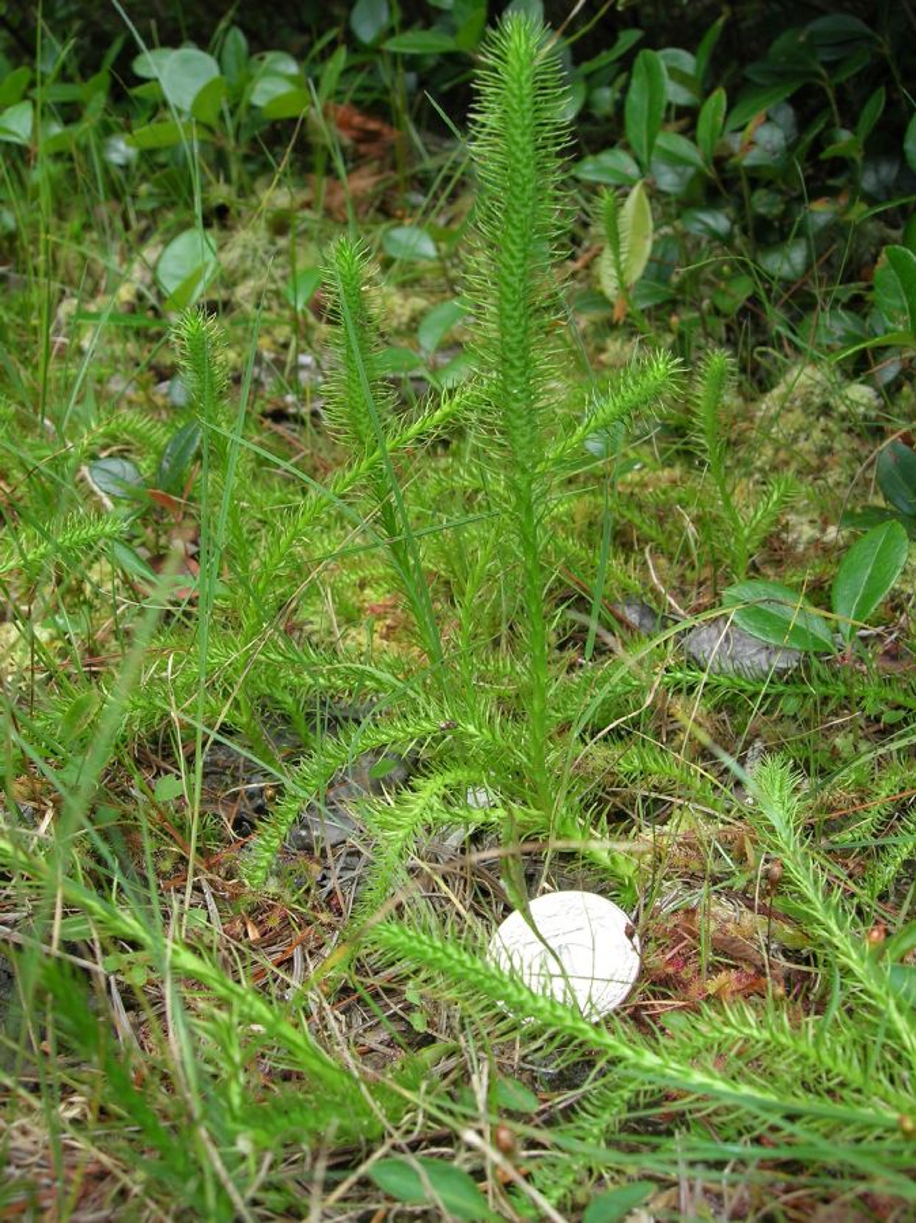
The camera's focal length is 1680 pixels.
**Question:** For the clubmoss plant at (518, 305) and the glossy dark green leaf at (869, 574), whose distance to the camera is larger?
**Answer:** the glossy dark green leaf

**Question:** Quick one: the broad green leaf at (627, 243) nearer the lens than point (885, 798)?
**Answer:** no

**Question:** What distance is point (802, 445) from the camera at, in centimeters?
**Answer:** ~41.9 cm

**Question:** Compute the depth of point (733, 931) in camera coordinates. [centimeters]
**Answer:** ~30.9 cm

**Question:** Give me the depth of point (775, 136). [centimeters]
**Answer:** ~43.3 cm

